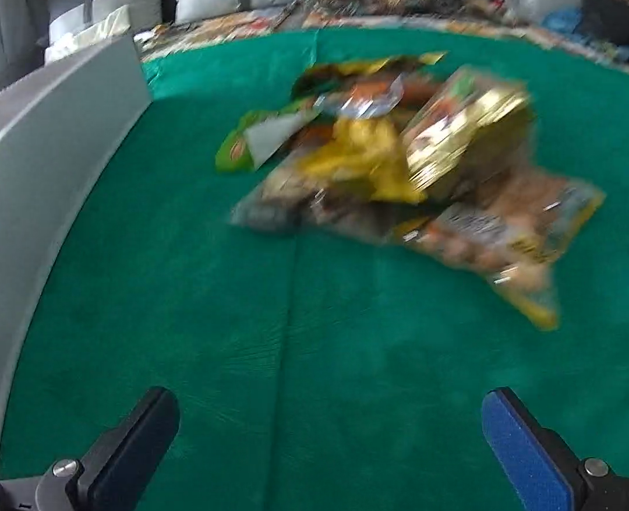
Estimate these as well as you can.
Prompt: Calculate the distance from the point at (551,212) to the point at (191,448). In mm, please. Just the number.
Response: 207

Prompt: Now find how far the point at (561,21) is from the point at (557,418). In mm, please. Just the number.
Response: 1415

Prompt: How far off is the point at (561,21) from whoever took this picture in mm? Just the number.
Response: 850

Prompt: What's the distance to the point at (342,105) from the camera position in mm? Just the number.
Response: 229

